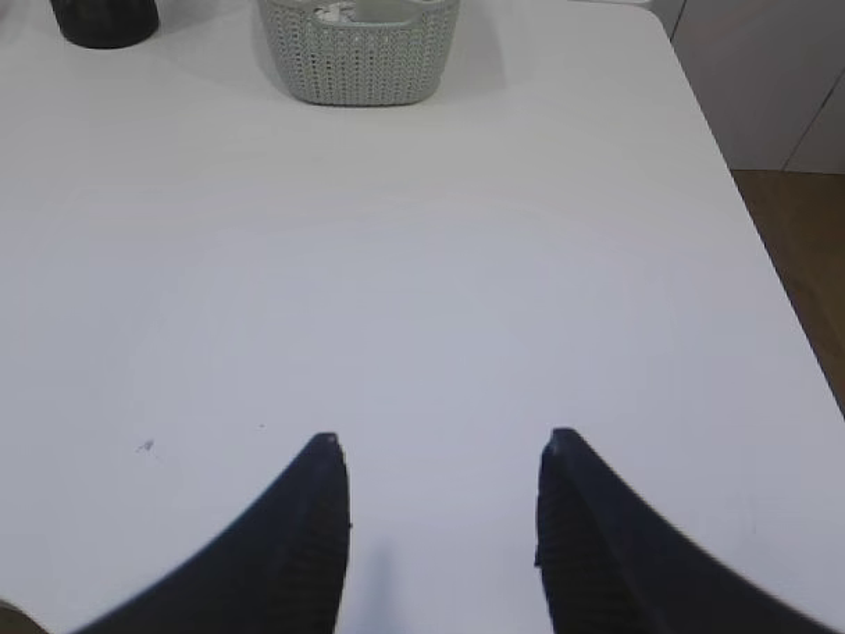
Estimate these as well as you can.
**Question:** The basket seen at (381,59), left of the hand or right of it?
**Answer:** Left

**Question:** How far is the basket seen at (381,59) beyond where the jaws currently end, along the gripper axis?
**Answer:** 43.5 centimeters

